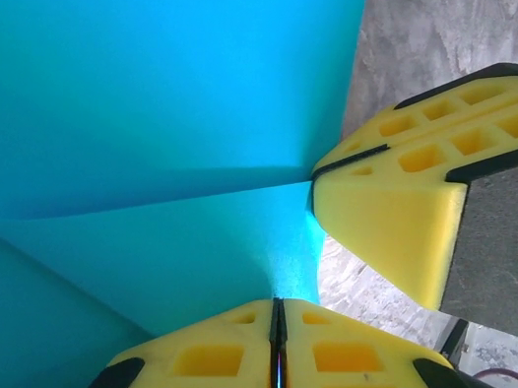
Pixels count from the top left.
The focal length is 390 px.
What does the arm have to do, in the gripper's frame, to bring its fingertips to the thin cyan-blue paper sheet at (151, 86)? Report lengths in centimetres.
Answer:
left: 2.2, up: 5.7, back: 0.4
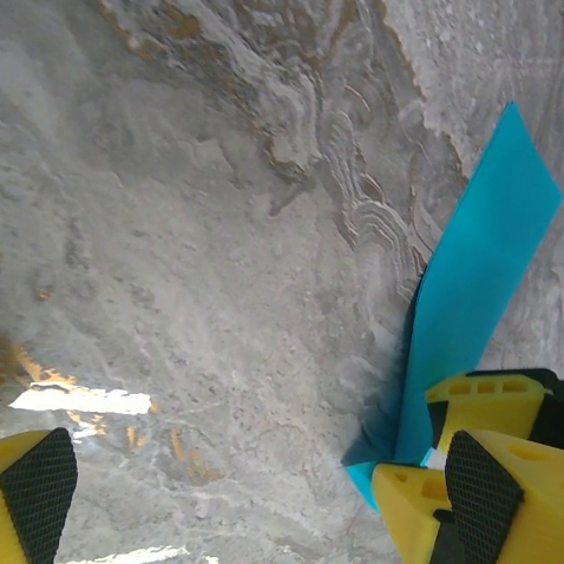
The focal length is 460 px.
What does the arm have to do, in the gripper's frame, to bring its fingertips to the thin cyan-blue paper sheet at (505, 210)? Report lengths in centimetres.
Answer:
right: 11.8, up: 0.7, forward: 14.7
